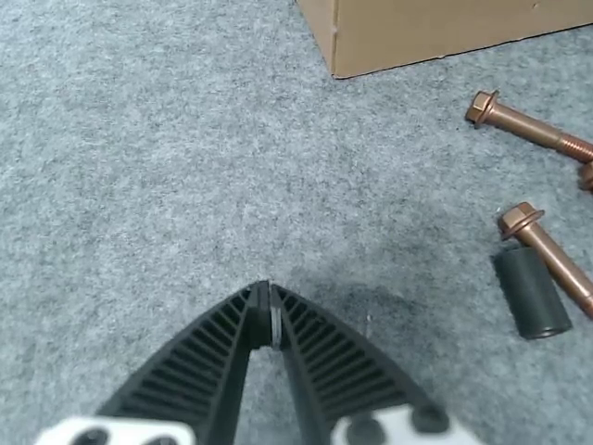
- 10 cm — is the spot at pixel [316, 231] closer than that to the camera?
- no
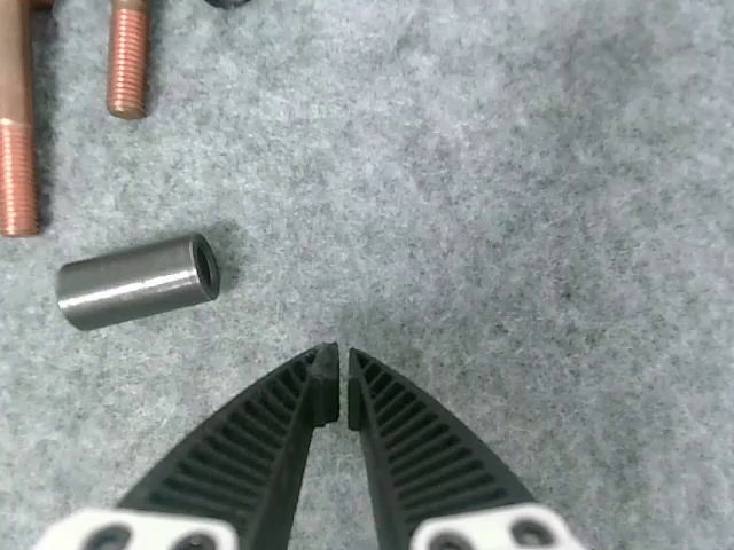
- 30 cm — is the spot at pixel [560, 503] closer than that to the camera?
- yes
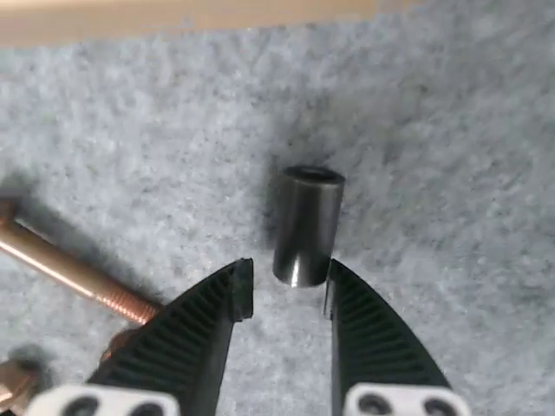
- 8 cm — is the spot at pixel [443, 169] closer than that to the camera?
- no
